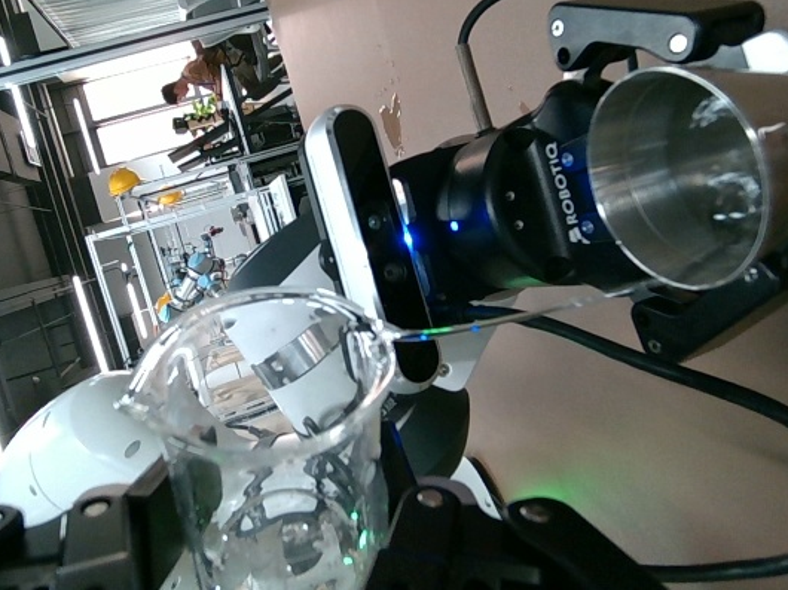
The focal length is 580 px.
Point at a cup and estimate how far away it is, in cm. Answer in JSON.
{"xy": [259, 390], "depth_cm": 14.8}
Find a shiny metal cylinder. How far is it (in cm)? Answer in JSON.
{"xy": [692, 147], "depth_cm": 15.8}
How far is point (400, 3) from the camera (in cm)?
64.4
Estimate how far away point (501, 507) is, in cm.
78.5
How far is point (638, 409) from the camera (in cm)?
43.5
